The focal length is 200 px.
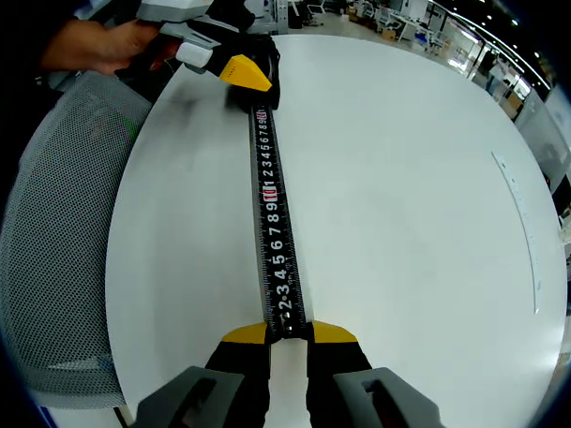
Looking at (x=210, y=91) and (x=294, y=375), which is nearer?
(x=294, y=375)

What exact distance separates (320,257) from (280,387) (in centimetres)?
10.3

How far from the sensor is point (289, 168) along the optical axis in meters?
0.166

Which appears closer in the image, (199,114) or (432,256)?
(432,256)

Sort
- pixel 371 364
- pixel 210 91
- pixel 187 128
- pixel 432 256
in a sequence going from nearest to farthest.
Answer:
pixel 371 364
pixel 432 256
pixel 187 128
pixel 210 91

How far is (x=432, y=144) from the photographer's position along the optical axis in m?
0.177

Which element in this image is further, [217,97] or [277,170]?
[217,97]

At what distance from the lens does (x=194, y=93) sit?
24.5 cm

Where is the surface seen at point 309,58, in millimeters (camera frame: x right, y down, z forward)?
(37, -256, 249)

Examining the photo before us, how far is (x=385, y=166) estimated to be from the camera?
16.4 centimetres

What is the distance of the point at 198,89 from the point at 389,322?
37.8cm

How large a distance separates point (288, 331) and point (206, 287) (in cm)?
7.1

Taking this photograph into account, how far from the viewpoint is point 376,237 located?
140 millimetres

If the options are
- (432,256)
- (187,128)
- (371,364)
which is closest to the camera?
(371,364)

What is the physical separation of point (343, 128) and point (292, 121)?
0.174ft

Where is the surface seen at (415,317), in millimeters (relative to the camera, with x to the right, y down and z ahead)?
(101, 80, 114)

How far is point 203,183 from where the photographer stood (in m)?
0.168

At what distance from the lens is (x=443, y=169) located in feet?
0.536

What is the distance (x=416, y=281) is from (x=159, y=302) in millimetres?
208

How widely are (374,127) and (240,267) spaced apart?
7.44 inches

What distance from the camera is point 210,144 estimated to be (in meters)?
0.187

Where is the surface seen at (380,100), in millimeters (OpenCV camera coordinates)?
(119, -148, 203)

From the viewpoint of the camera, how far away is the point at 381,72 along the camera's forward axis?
0.779 feet
